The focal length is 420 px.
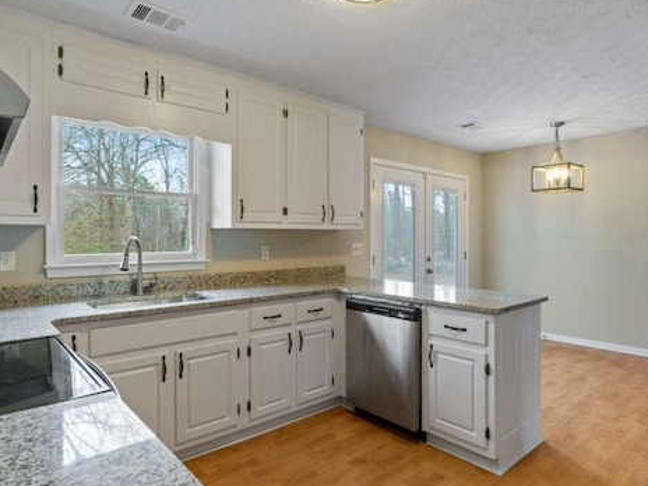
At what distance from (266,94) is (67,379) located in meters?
2.39

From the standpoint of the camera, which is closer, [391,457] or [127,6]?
[127,6]

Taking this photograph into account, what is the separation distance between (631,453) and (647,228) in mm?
2778

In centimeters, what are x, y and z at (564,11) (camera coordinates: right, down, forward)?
(122, -117, 214)

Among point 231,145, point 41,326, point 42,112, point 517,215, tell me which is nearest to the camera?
point 41,326

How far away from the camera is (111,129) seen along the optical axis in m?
2.55

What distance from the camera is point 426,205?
4.87 m

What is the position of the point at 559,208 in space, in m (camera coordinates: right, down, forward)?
(2.78, -0.41, 5.04)

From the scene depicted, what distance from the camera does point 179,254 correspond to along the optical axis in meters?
2.90

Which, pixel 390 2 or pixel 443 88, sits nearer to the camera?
pixel 390 2

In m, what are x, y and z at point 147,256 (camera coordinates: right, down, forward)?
(-1.18, 0.09, 2.76)

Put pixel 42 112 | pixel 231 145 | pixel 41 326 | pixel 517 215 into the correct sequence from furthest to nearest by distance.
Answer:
pixel 517 215
pixel 231 145
pixel 42 112
pixel 41 326

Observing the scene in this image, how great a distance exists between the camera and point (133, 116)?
2401 millimetres

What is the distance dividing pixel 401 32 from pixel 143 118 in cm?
157

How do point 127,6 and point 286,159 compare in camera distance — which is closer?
point 127,6

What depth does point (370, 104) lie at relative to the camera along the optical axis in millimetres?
3570

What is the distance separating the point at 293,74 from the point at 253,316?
1692 millimetres

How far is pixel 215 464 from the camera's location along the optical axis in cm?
233

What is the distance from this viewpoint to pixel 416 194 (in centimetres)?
476

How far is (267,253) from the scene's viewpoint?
3.37 m

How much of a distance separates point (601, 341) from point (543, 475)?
307 cm

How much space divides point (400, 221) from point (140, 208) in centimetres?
279

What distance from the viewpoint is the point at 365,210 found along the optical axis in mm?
4191
